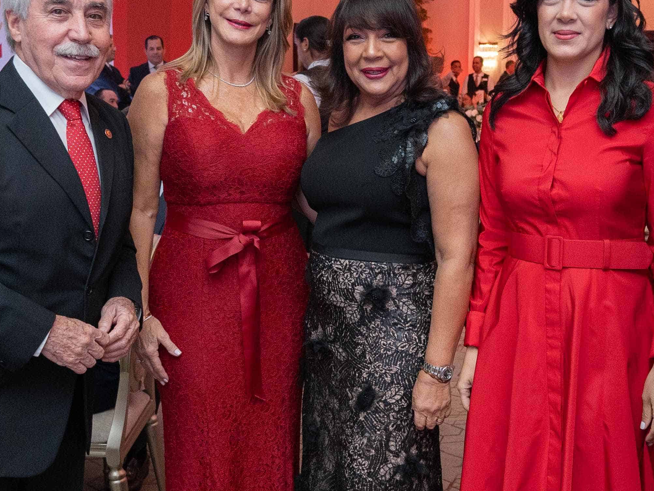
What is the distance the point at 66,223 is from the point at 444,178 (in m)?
0.86

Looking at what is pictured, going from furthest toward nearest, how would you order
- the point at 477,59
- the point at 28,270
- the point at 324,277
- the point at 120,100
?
the point at 477,59 > the point at 120,100 > the point at 324,277 > the point at 28,270

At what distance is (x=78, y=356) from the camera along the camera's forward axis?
176cm

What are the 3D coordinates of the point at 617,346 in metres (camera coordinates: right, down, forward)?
(0.66, 0.23, 1.85)

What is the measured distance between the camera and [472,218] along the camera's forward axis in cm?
207

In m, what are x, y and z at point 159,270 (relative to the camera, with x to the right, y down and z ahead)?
(-0.43, 0.06, 2.26)

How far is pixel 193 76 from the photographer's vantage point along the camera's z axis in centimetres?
224

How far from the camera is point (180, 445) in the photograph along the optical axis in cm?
225

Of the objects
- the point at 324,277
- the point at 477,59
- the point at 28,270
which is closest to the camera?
the point at 28,270

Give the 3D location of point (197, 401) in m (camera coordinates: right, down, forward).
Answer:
(-0.33, 0.40, 2.22)

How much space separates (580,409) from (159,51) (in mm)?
8255

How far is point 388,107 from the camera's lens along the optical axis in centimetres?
217

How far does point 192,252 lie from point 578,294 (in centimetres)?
98

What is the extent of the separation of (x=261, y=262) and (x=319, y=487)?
0.61m

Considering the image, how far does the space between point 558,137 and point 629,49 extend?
268mm

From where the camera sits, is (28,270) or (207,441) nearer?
(28,270)

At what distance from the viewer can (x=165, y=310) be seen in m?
2.24

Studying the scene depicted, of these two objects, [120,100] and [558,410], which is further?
[120,100]

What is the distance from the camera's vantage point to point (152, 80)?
2.24 metres

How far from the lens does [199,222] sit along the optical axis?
7.22 ft

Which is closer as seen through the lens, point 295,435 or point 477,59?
point 295,435

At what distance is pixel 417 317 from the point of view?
83.6 inches

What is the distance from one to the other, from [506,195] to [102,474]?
2584mm
